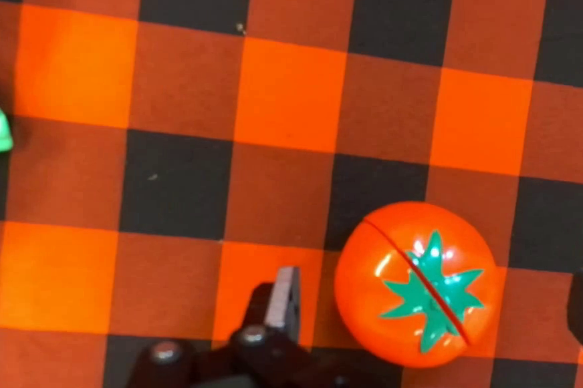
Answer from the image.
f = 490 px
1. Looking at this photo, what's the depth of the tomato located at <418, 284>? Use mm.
roughly 178 mm
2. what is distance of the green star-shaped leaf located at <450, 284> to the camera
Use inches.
roughly 7.1 in
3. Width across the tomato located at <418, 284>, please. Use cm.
roughly 6.4 cm
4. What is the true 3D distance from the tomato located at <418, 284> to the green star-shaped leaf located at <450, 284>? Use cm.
roughly 1.3 cm
